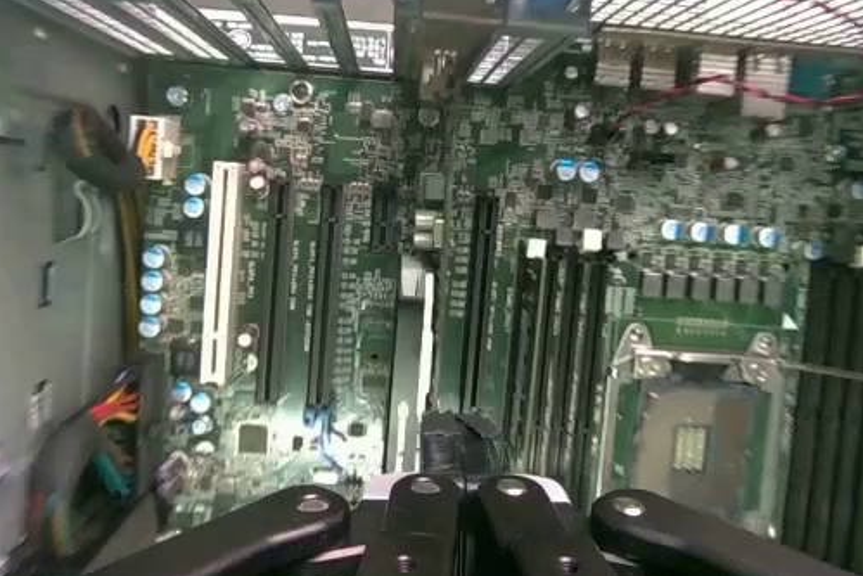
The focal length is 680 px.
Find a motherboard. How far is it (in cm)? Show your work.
Pixel: (569, 255)
Edges: (142, 286), (807, 292)
Apparent size = sqrt((807 - 142)**2 + (292 - 286)**2) = 665 px
True size ~ 27.2 cm
Distance from the camera = focal length * true size / apparent size = 680 * 27.2 / 665 = 27.8 cm
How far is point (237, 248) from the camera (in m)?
0.270
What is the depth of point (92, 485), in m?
0.236
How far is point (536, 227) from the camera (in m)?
0.276
